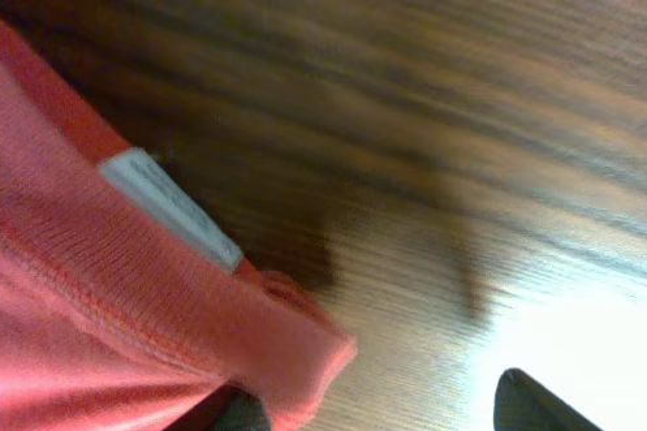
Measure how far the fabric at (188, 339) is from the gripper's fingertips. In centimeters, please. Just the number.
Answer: 4.3
